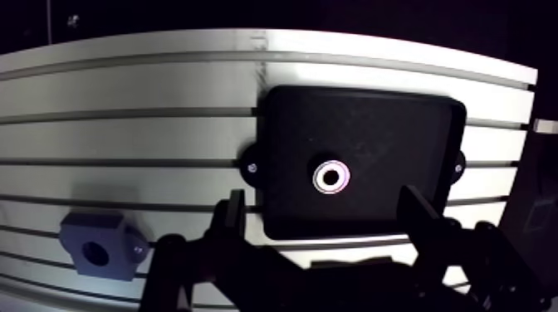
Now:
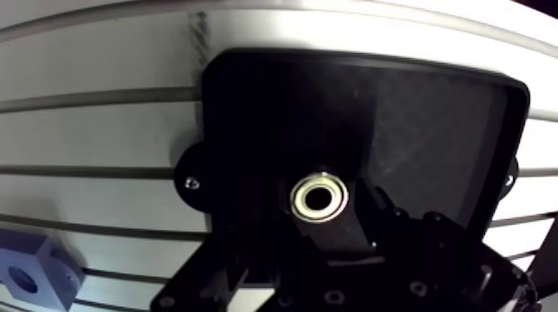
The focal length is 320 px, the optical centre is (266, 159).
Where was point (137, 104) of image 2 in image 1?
[217, 117]
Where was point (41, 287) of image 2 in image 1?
[112, 259]
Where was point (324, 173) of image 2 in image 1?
[334, 161]
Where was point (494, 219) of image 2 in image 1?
[451, 198]
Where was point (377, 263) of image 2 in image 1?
on the gripper
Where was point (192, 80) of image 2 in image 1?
[255, 104]
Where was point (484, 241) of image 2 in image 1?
[445, 215]
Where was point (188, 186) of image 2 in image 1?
[249, 169]
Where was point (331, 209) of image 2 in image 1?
[338, 185]
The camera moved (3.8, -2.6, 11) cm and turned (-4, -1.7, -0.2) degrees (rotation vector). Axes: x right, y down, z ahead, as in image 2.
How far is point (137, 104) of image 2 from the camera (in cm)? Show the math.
In image 1: (217, 117)
Lens distortion: too large to triangulate
Depth by eye ≈ 17.0 cm
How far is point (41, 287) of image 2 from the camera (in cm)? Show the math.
In image 1: (112, 259)
Lens distortion: too large to triangulate
Depth by eye ≈ 21.2 cm
